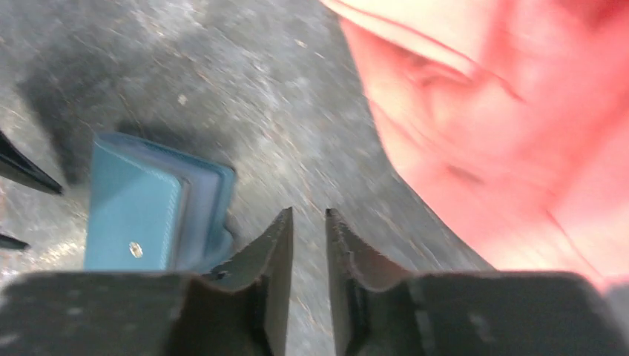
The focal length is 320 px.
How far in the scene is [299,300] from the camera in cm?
22.1

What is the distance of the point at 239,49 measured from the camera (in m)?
0.17

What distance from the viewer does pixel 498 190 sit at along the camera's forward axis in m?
0.18

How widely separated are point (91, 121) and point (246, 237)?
0.12 meters

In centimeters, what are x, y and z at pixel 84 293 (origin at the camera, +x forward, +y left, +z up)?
(3.2, 2.3, -1.2)

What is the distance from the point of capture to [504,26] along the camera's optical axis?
4.68 inches

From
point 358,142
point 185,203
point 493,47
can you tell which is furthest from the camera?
point 358,142

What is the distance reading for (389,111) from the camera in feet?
0.55

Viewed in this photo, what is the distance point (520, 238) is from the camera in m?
0.19

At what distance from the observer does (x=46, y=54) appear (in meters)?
0.18

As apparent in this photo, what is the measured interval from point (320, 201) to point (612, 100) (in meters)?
0.16

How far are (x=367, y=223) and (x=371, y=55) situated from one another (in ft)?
0.32

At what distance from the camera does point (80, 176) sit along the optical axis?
206 millimetres

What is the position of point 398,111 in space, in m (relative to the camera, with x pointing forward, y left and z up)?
(0.165, -0.044, 0.035)

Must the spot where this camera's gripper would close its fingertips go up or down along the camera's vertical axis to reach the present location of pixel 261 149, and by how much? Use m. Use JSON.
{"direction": "up", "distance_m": 0.034}

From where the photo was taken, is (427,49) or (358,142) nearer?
(427,49)

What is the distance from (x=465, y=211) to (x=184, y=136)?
17.3cm

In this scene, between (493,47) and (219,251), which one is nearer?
(493,47)

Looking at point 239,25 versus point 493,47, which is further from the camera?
point 239,25

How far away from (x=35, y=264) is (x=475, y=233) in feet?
0.99

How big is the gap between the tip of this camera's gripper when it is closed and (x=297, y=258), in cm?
7.2

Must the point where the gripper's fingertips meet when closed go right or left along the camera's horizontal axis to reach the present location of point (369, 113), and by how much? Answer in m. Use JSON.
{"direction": "right", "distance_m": 0.033}

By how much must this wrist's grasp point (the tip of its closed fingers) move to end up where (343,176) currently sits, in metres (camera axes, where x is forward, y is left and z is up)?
(0.043, -0.020, 0.018)

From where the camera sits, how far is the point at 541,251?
19.2 cm

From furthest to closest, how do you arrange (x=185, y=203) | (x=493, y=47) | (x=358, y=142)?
(x=358, y=142)
(x=185, y=203)
(x=493, y=47)

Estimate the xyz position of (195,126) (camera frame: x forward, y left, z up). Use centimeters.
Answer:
(19.0, 7.0, 3.1)

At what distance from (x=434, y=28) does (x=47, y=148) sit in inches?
9.16
